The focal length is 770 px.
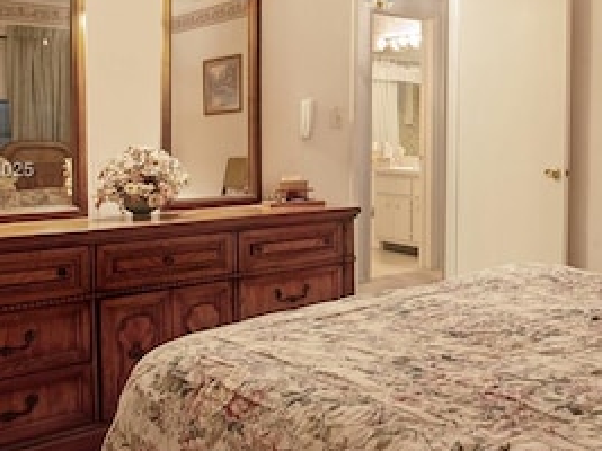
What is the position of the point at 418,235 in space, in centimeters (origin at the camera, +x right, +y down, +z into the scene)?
(98, 9, 640)

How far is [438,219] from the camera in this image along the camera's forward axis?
5600 millimetres

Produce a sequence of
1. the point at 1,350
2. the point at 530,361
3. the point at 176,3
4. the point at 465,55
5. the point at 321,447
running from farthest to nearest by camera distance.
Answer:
1. the point at 465,55
2. the point at 176,3
3. the point at 1,350
4. the point at 530,361
5. the point at 321,447

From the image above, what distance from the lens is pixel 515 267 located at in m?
2.58

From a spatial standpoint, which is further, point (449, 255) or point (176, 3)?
point (449, 255)

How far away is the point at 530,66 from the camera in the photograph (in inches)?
167

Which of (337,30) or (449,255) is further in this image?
(449,255)

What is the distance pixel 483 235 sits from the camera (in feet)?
15.2

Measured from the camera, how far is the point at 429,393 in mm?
1422

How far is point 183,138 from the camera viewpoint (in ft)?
12.1

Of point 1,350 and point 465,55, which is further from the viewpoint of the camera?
point 465,55

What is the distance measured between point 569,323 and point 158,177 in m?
1.94

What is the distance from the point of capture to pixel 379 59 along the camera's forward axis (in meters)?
7.26

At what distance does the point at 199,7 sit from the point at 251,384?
253cm

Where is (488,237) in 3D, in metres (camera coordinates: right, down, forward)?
(1.14, 0.08, 4.60)

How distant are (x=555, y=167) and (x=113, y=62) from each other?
91.5 inches

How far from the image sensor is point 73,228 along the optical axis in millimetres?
3051

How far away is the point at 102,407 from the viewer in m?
3.12

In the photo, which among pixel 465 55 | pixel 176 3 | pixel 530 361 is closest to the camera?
pixel 530 361

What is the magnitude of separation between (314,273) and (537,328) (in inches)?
71.0

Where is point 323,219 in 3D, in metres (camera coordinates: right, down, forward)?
(0.11, -0.03, 3.58)

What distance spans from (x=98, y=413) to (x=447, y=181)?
2.66 m

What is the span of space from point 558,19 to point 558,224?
45.5 inches
